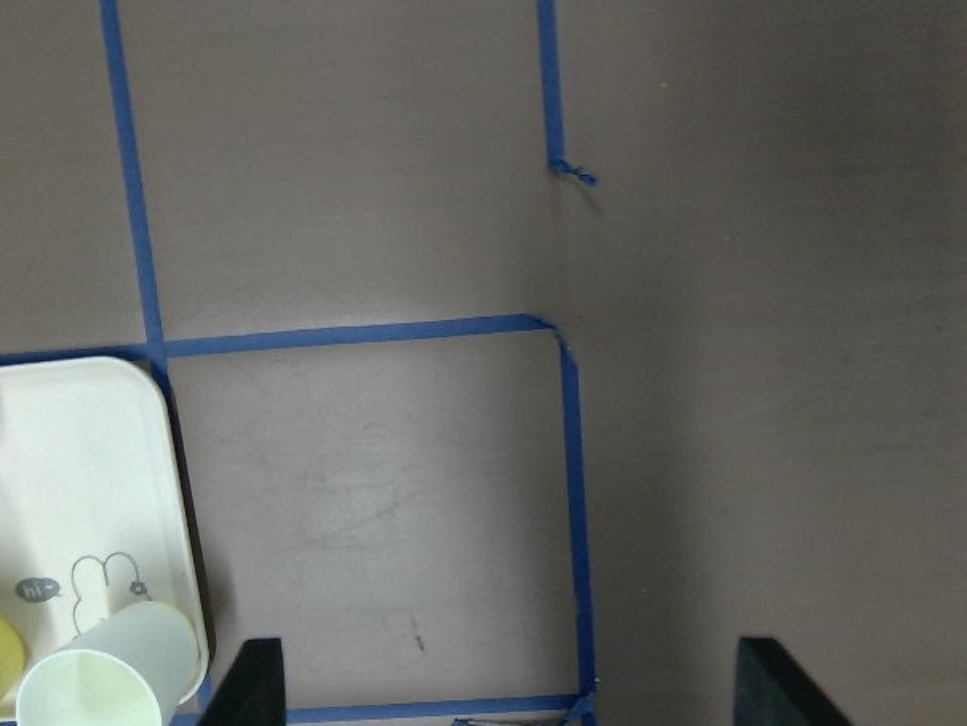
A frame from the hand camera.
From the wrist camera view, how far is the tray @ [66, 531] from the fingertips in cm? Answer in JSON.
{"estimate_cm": 34.7}
